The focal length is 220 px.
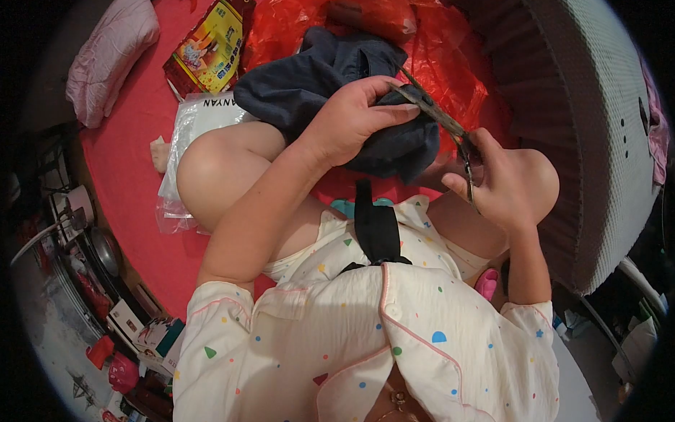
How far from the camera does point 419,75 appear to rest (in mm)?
573

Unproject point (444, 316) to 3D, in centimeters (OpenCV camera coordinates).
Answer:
(10.0, 9.9, 17.5)

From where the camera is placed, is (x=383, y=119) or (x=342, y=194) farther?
(x=342, y=194)

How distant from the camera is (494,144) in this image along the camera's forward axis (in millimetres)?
213

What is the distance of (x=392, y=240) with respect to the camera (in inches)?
11.42

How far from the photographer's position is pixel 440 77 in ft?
1.848

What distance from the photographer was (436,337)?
0.528 ft

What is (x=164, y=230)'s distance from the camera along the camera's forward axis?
0.557 metres

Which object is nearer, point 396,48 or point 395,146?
point 395,146

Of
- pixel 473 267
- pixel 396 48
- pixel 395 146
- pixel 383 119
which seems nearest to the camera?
pixel 383 119

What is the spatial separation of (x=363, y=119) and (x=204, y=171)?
0.647 ft

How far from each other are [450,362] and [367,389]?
6.9 centimetres

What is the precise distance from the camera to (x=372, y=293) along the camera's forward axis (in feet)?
0.609

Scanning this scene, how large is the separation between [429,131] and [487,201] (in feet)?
0.353

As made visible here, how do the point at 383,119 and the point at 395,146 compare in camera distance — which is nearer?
the point at 383,119

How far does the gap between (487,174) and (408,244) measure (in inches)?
5.70

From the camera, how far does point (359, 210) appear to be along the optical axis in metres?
0.336

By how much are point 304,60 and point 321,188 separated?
0.424 meters

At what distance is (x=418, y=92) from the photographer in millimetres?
191

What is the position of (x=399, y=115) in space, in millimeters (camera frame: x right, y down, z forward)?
(62, -96, 203)

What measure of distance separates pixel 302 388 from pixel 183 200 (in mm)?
266

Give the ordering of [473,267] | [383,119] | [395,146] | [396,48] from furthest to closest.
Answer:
[396,48], [473,267], [395,146], [383,119]

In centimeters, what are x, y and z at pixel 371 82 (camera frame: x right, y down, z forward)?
(3.5, -13.7, 20.7)
